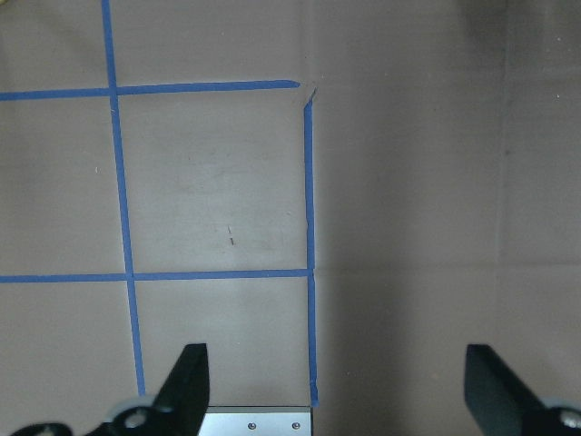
The camera is separated from the point at 448,74 by 504 mm.
From the lens, the point at 196,64 is about 508 mm away.
Relative to the camera, the point at 172,347 sits at a depth of 562 mm.
As far as I can tell, the point at 114,324 is 558 mm from the camera.
